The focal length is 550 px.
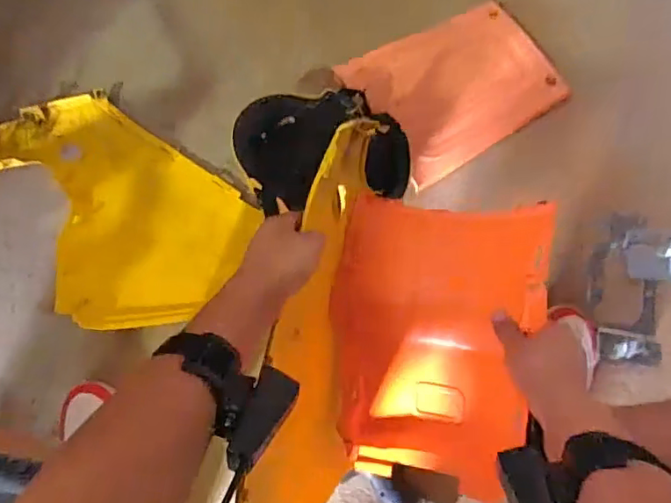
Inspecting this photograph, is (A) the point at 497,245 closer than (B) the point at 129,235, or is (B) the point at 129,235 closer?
(A) the point at 497,245

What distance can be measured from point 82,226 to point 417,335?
1.727ft

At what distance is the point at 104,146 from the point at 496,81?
671 millimetres

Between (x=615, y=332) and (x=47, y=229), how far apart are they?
859 millimetres

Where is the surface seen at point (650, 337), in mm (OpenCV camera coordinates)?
(465, 127, 819)

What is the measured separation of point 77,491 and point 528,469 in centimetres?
30.9

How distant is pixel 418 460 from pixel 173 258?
0.456 m

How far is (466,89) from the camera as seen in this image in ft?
3.083

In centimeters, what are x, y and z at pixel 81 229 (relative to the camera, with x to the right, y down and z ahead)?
(-38.6, -3.3, 82.0)

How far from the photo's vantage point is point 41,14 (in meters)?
1.027

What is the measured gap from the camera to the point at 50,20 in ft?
3.360

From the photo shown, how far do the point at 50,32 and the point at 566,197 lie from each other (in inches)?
40.46

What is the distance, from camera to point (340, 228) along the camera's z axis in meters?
0.659

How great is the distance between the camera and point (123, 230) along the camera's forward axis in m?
0.839

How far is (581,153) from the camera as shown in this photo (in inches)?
41.35

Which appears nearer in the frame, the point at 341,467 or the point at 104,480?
the point at 104,480

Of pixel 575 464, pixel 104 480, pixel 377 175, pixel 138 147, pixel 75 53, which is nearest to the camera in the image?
pixel 104 480

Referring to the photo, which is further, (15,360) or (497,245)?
(15,360)

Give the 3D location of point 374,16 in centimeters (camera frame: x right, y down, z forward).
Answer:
(9.2, -55.4, 127.7)

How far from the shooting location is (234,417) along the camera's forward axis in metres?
0.377

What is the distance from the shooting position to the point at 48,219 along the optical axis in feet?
2.775

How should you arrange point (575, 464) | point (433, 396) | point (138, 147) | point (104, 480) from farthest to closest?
point (138, 147), point (433, 396), point (575, 464), point (104, 480)

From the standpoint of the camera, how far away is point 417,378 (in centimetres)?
66.6
